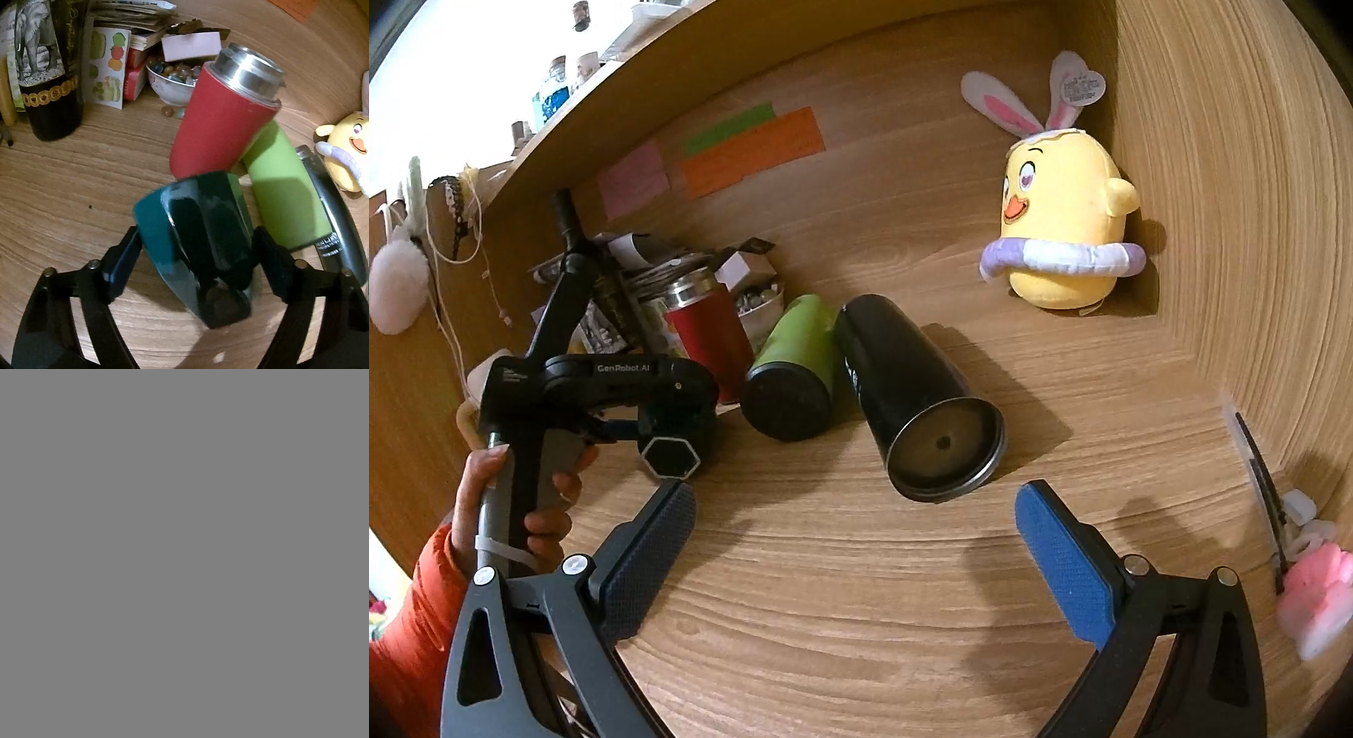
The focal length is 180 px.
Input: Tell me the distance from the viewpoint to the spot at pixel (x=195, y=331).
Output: approx. 10.1 centimeters
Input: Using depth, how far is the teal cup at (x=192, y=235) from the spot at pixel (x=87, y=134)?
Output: approx. 16.6 centimeters
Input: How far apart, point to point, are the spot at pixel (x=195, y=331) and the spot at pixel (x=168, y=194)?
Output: approx. 11.4 centimeters
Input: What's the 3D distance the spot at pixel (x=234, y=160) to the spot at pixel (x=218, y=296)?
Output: approx. 10.2 centimeters
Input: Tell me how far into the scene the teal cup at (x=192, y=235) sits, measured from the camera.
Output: approx. 8.0 centimeters
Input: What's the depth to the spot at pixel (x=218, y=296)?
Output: approx. 7.7 centimeters
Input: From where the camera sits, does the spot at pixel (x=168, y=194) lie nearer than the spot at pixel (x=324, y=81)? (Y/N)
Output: Y
